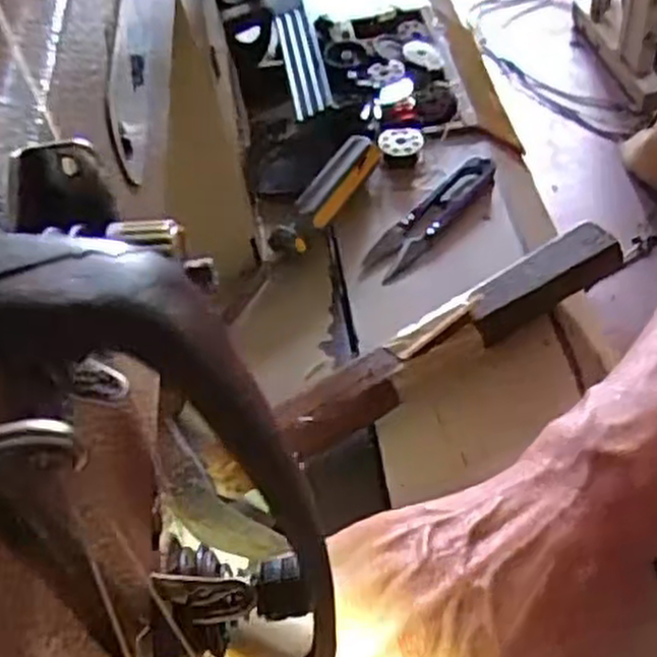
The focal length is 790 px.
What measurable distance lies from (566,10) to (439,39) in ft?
6.001

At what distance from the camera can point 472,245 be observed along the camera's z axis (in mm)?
411

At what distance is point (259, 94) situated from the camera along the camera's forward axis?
0.509 m

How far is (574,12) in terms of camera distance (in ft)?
7.046

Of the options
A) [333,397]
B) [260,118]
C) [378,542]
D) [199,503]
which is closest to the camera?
[378,542]

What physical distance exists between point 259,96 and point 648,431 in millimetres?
342

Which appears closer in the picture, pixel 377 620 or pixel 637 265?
pixel 377 620

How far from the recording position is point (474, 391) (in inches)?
13.46

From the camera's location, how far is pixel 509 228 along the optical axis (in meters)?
0.418

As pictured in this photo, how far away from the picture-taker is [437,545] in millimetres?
235

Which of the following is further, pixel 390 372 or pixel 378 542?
pixel 390 372

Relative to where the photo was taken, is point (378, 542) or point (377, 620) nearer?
point (377, 620)

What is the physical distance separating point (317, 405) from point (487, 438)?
7.3cm

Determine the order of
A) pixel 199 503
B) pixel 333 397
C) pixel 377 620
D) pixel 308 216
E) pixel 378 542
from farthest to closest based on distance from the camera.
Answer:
pixel 308 216 > pixel 333 397 > pixel 199 503 > pixel 378 542 > pixel 377 620

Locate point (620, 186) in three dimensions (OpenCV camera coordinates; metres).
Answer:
(0.609, -0.288, 1.621)

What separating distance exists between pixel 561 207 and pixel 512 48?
0.664 metres

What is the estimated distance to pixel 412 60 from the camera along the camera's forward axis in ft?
1.707

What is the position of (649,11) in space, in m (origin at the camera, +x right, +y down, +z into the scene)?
(0.728, -0.704, 1.802)

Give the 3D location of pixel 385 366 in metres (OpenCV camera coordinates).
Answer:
(0.025, 0.017, 0.328)

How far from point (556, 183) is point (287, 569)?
1601 millimetres

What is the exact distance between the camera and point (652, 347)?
29.0 centimetres

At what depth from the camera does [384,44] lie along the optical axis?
53.0 cm

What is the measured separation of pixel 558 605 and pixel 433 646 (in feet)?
0.132
